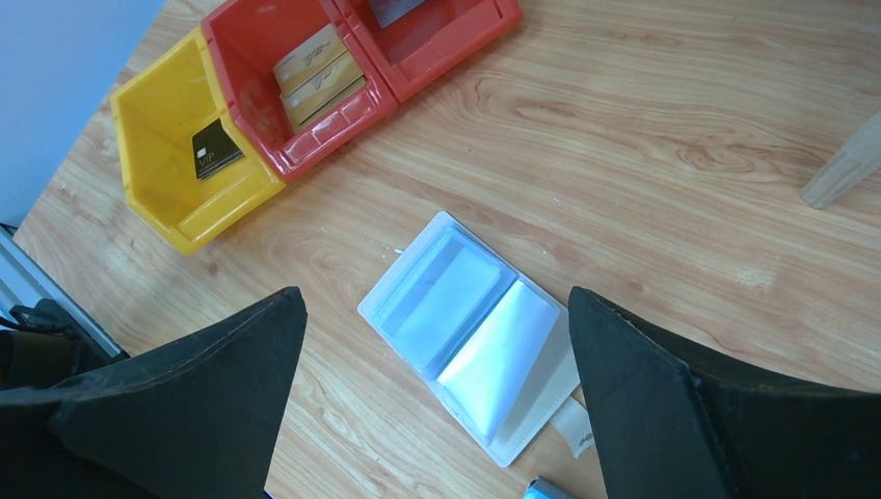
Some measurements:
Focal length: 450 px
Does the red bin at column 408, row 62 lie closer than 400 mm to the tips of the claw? yes
